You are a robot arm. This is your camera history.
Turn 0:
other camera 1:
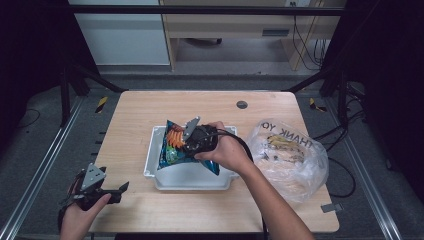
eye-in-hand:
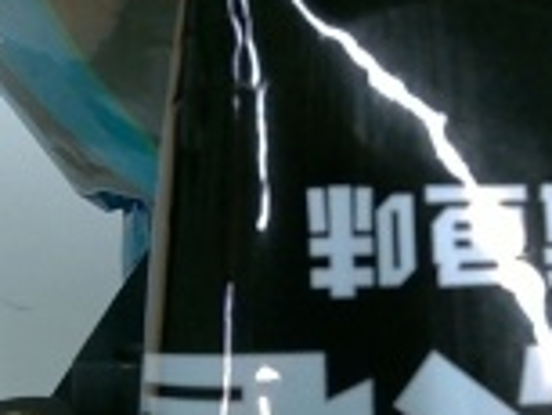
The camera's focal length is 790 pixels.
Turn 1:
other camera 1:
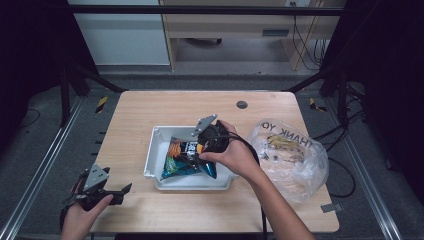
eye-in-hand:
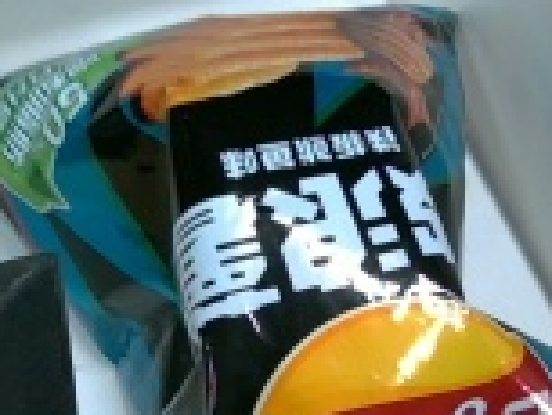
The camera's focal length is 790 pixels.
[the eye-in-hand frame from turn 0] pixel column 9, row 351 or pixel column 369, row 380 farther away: Pixel column 9, row 351.
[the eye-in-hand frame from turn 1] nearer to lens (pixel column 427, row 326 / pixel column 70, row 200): Pixel column 427, row 326.
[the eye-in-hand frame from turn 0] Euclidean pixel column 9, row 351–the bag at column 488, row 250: 16 centimeters.
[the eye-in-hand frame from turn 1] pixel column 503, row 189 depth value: 27 centimeters.
